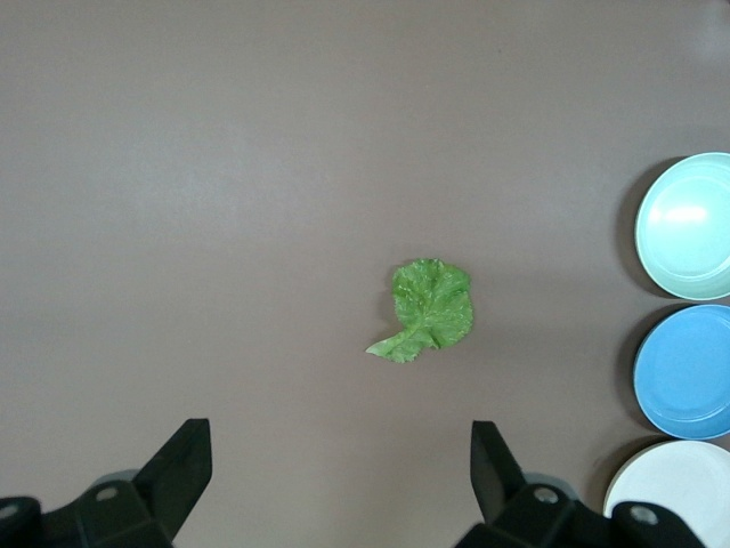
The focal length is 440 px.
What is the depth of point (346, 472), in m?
0.644
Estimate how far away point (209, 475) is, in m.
0.156
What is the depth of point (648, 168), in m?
0.606
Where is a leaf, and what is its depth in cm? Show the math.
Pixel: (435, 313)
Edges: (411, 360), (446, 264)
Apparent size = √((446 − 411)² + (360 − 264)²) = 102 px
True size ≈ 14.3 cm
Depth = focal length × true size / apparent size = 440 × 14.3 / 102 = 61.7 cm
